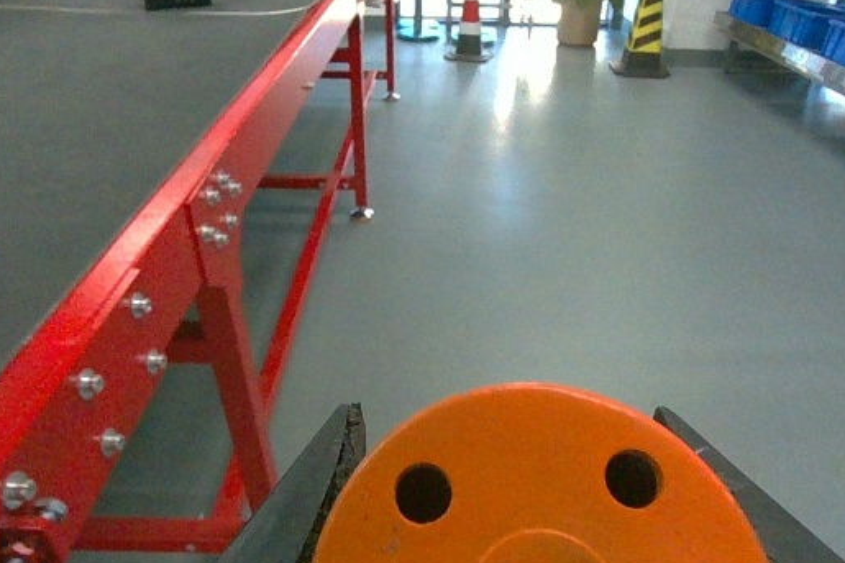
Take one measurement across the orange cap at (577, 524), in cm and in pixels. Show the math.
Actual span ≈ 4.2 cm
Edges: (325, 524), (750, 524)
Span in the image = 750 − 325 = 425 px
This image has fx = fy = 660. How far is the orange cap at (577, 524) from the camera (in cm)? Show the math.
Depth = focal length × actual span / span in the image = 660 × 4.2 / 425 = 6.5 cm
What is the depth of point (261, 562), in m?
0.065
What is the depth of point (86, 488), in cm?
43.1
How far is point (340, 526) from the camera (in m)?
0.065
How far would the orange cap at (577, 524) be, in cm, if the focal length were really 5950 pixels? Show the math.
Depth = focal length × actual span / span in the image = 5950 × 4.2 / 425 = 58.8 cm
